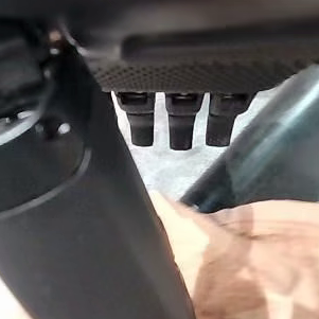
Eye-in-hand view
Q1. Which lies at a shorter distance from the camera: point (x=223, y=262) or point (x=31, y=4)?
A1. point (x=31, y=4)

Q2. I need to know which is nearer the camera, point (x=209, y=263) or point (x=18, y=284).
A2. point (x=18, y=284)

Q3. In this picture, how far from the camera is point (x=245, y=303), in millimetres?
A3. about 146 mm

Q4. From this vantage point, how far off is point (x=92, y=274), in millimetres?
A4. about 80 mm

